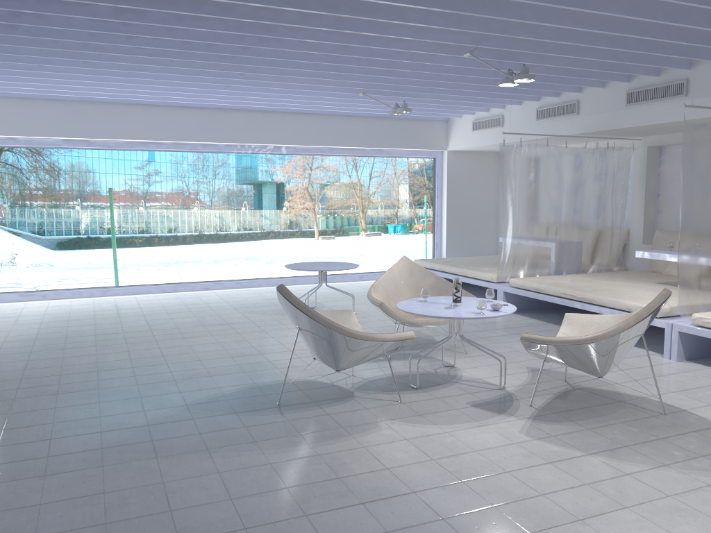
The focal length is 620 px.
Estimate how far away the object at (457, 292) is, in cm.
430.6
